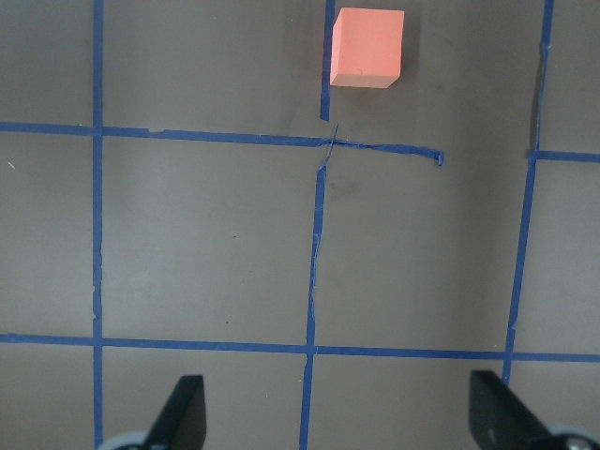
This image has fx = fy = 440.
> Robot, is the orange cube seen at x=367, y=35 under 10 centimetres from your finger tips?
no
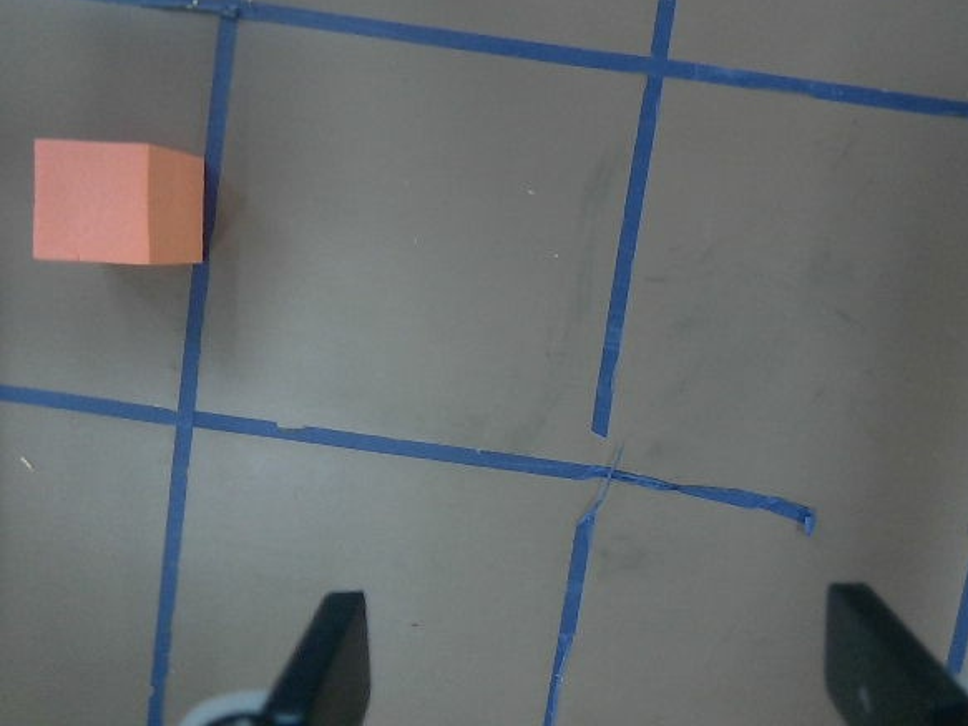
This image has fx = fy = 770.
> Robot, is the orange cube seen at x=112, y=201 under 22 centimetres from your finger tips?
no
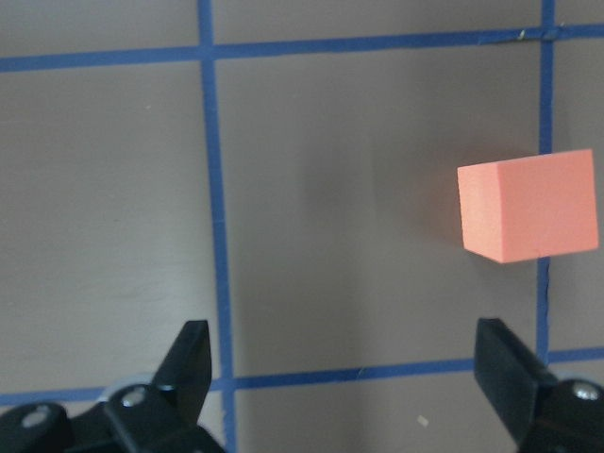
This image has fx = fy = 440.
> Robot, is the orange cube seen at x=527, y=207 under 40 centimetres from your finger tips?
yes
